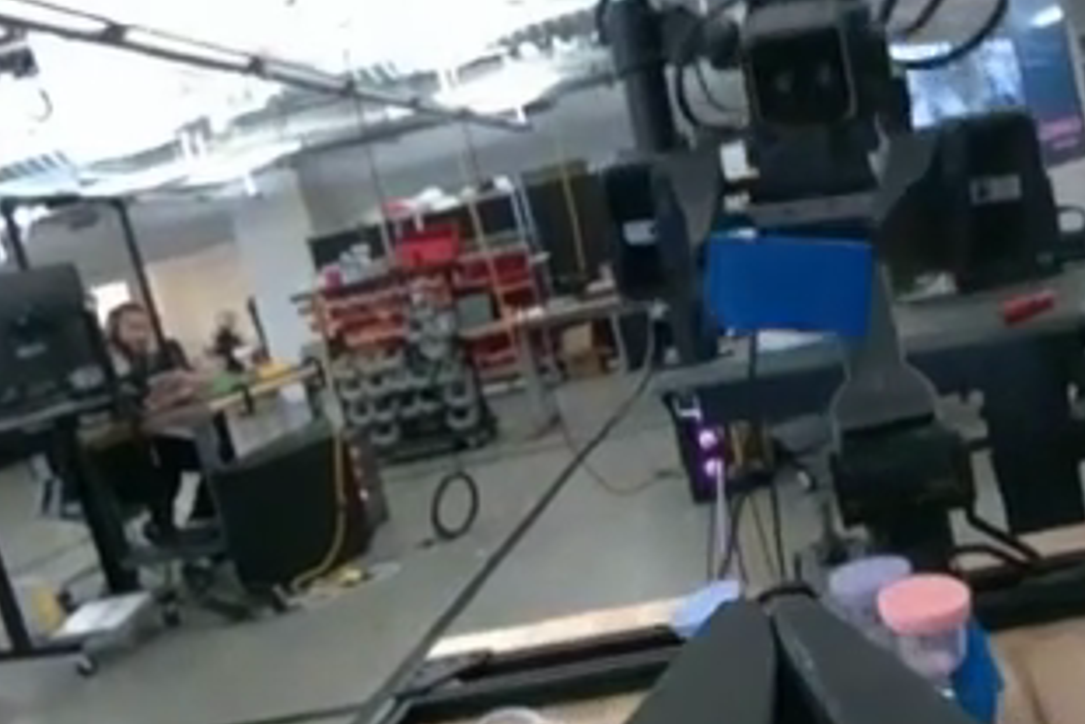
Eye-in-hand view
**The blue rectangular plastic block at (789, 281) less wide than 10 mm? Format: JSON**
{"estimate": false}

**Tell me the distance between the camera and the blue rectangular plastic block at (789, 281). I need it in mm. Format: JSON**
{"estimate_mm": 418}

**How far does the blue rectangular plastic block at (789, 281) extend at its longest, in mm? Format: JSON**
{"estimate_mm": 62}

